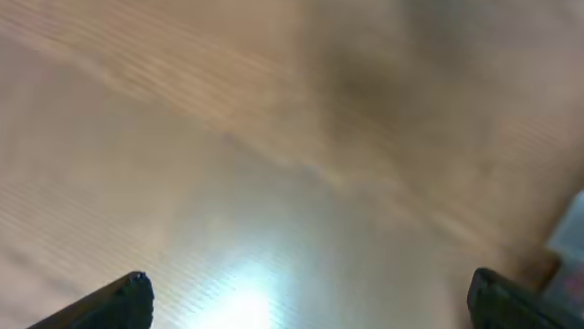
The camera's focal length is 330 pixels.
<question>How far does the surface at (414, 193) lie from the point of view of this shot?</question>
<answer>29.7 cm</answer>
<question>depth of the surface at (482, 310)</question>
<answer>8.6 cm</answer>
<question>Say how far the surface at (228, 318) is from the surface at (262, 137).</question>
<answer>16.8 cm</answer>
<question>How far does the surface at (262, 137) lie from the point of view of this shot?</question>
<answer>31.2 cm</answer>
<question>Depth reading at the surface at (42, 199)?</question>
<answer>32.6 cm</answer>
